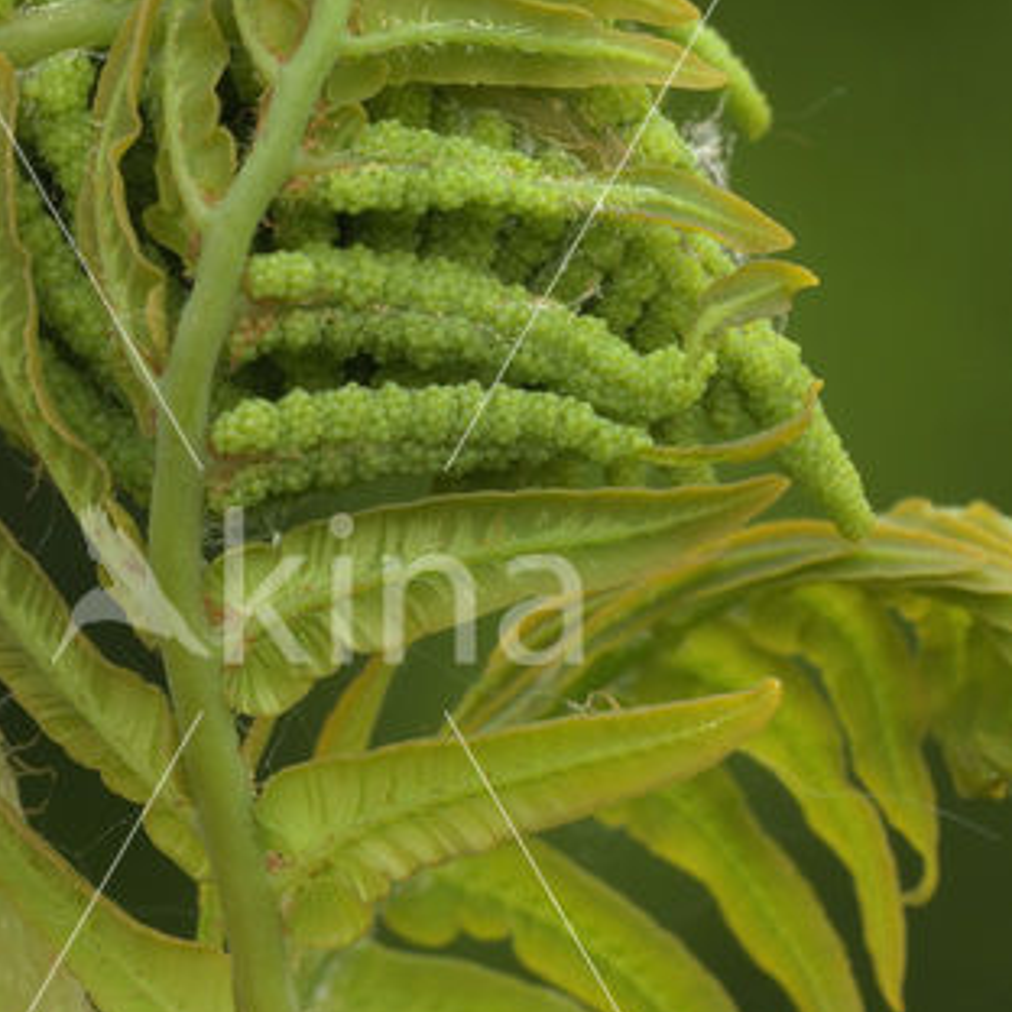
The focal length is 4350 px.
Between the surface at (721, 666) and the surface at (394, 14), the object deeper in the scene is the surface at (721, 666).
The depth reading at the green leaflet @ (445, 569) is 167 mm.
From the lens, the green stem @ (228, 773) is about 169 mm away.
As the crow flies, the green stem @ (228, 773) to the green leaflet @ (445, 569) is 12 mm.
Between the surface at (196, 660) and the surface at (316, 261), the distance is 16 mm.
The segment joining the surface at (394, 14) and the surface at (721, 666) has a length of 42 mm.
